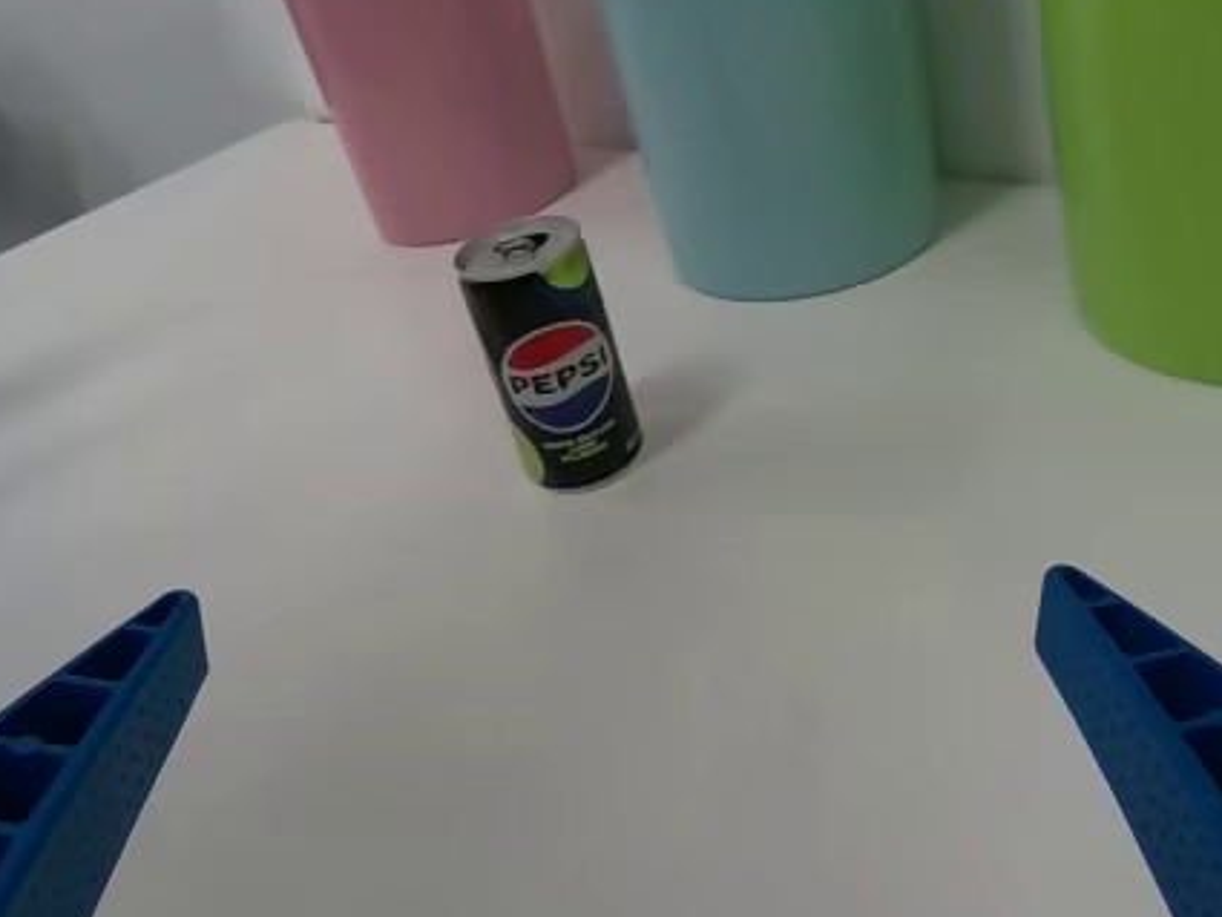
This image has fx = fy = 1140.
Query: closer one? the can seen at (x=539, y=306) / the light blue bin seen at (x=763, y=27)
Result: can
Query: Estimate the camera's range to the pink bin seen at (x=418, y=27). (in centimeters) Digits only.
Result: 68.8
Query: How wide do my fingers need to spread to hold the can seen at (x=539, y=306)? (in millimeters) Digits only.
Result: 49
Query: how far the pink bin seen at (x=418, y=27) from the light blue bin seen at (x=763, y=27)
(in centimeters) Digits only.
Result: 26.6
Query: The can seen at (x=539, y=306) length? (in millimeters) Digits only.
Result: 113
